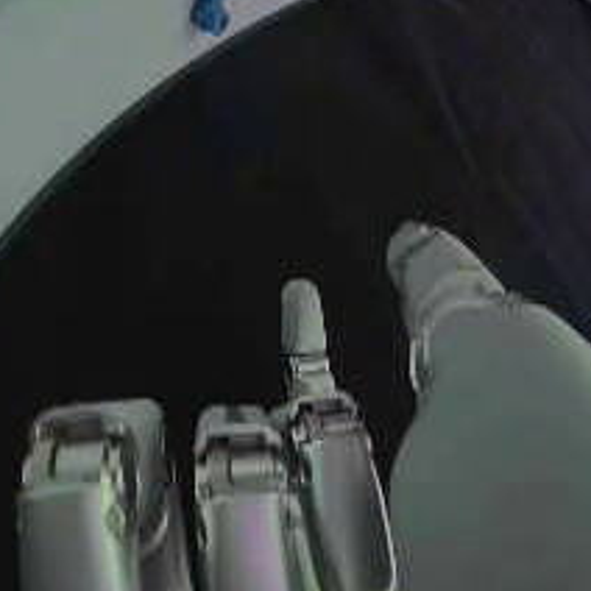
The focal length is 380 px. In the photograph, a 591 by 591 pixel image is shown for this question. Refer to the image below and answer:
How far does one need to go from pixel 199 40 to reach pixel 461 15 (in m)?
1.150

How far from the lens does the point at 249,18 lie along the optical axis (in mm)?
291

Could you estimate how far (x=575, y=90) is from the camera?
4.112ft

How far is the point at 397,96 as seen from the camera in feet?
2.699

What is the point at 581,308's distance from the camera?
0.876 metres

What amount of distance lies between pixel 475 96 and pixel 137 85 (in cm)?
99.1

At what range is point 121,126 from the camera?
253 millimetres

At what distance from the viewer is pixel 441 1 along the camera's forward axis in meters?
1.033

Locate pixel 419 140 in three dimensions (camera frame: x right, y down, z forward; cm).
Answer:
(26.9, -29.1, 81.2)

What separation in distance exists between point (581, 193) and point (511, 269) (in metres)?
0.548

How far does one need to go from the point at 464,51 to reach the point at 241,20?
0.985m

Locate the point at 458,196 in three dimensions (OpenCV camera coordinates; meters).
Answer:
(0.369, -0.195, 0.816)

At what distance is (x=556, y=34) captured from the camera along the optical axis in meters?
1.361

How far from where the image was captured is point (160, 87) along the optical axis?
10.39 inches

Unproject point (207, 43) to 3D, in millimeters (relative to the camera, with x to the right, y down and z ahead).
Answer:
(-73, -154, 273)

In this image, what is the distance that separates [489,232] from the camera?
82.0cm
